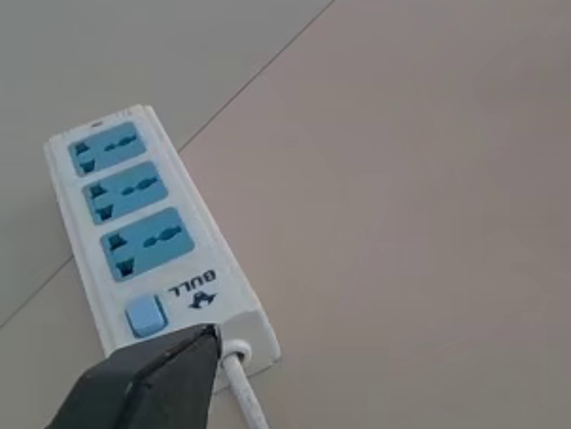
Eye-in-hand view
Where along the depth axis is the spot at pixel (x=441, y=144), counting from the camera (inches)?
The camera is separated from the spot at pixel (x=441, y=144) by 14.0in.
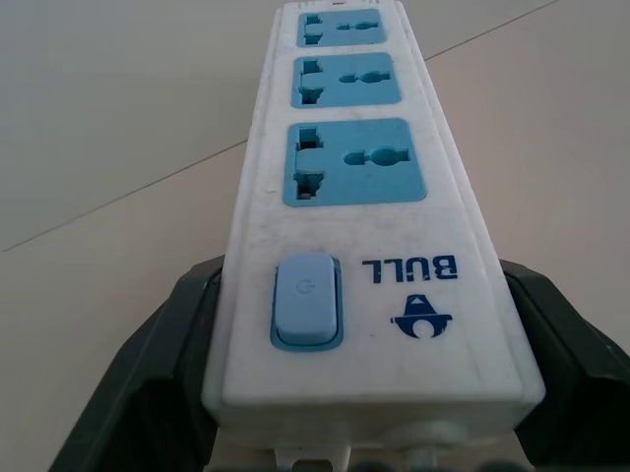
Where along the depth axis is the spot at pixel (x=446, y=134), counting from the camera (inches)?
The camera is separated from the spot at pixel (x=446, y=134) by 3.7in.
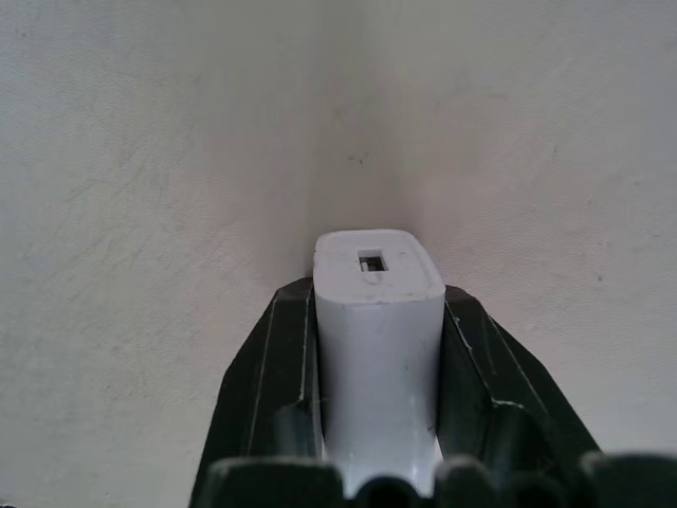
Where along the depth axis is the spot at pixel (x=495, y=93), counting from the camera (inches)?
The camera is separated from the spot at pixel (x=495, y=93) by 3.4in.
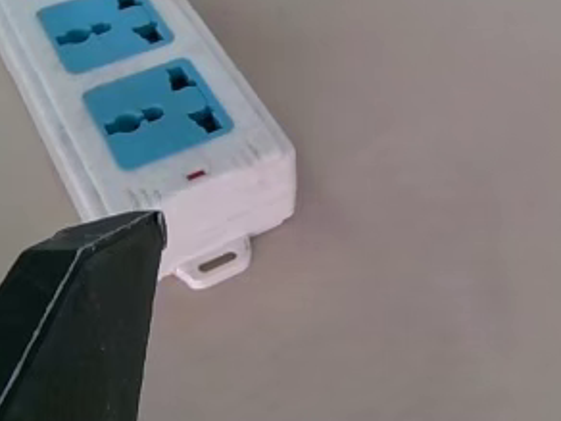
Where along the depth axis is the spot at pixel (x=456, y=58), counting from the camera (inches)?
The camera is separated from the spot at pixel (x=456, y=58) by 10.7in.
